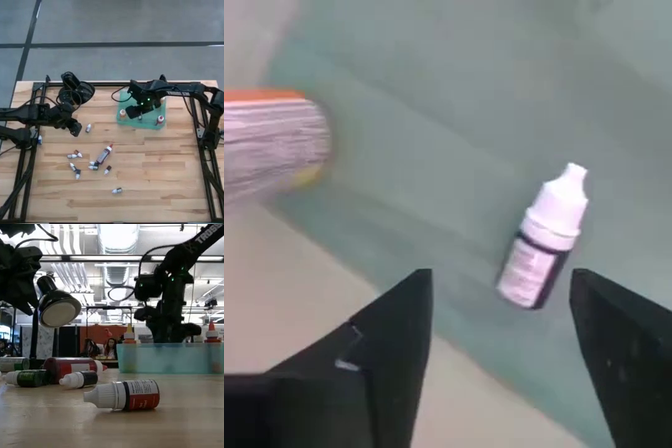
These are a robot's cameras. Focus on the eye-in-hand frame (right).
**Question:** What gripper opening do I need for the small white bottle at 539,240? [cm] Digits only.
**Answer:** 2.0

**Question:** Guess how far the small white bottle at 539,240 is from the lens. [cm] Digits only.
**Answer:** 12.9

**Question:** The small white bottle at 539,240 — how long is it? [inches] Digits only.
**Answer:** 2.0

